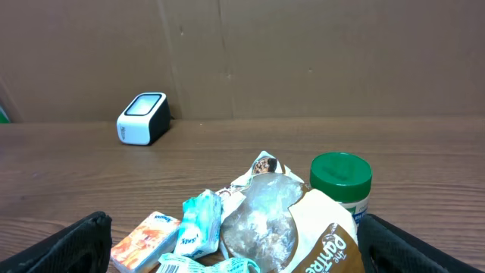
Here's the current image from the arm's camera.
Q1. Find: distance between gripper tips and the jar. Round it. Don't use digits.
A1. Eight inches

